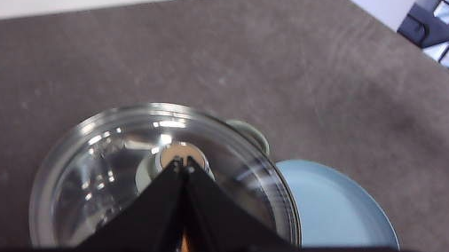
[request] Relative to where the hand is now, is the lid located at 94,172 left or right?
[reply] Left
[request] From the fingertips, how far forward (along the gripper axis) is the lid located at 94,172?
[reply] 0.230 meters
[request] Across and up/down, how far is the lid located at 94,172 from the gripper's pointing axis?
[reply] Left 0.088 meters / down 0.146 meters
